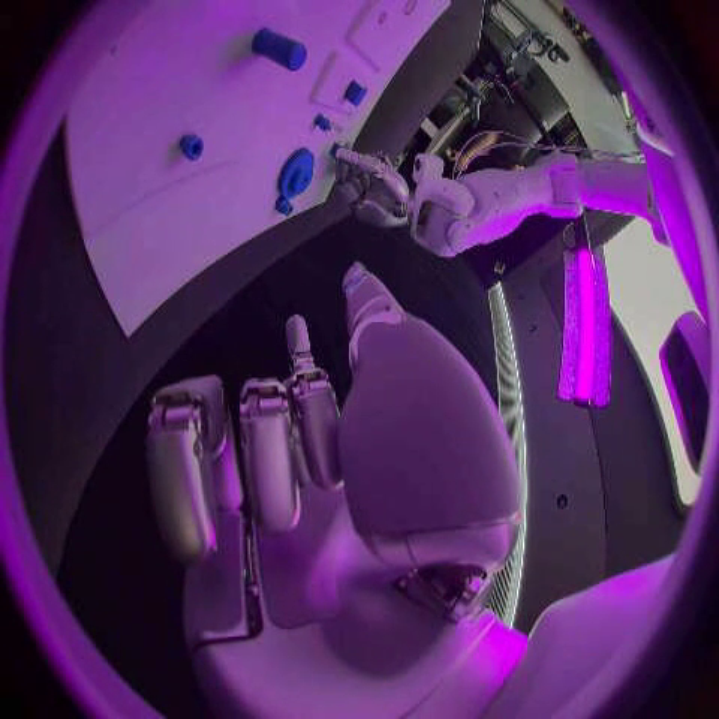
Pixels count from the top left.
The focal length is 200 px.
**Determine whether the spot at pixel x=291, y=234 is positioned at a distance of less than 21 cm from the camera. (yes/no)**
no

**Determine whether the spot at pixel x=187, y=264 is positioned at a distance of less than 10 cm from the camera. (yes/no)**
no

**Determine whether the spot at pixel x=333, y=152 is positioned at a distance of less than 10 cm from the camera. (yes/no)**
no

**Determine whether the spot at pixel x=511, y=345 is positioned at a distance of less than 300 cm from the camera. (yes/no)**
yes

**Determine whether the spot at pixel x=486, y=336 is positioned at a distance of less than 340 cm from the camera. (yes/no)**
yes

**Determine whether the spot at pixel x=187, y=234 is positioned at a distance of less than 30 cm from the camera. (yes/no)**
yes

